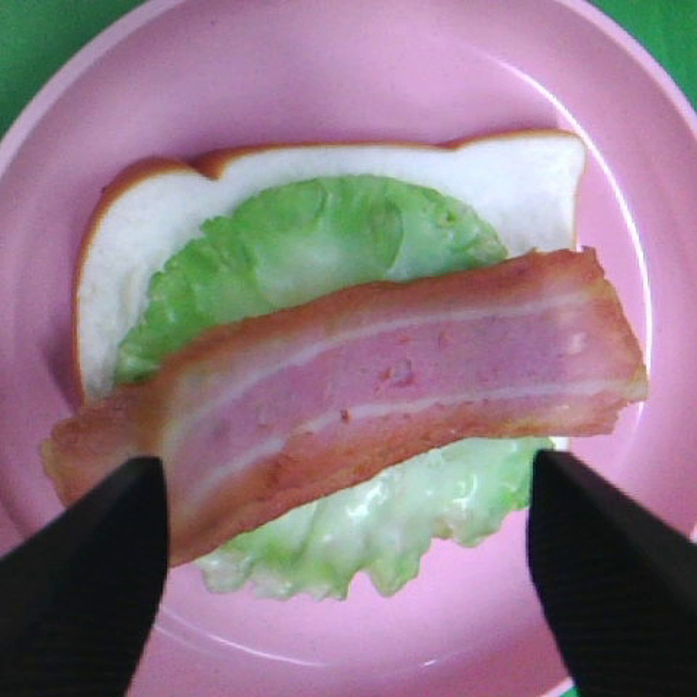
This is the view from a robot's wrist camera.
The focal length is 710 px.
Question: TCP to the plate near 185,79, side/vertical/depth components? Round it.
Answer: Approximately 1 inch left, 3 inches up and 3 inches forward.

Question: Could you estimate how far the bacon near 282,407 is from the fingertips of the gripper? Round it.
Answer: The fingertips are 2 inches from the bacon near 282,407.

